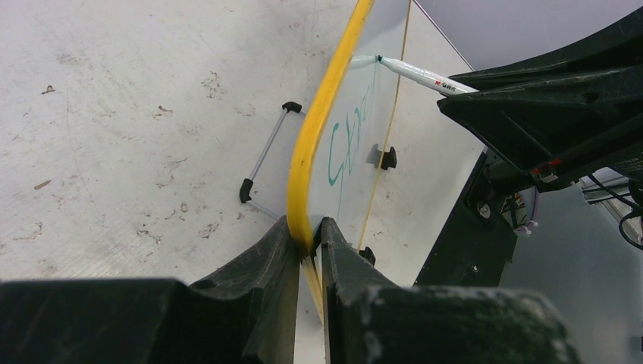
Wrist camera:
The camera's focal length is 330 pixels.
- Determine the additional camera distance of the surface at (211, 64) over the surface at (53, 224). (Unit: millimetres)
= 126
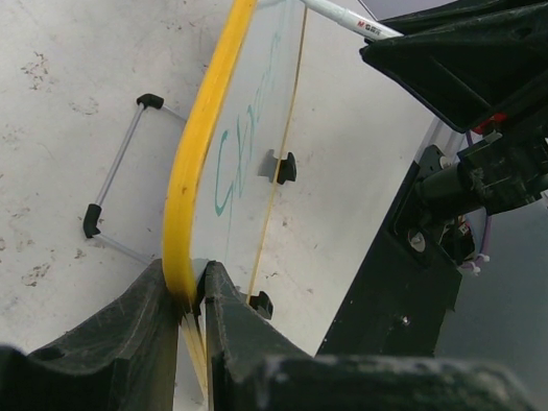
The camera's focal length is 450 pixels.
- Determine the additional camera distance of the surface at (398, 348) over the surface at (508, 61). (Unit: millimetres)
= 228
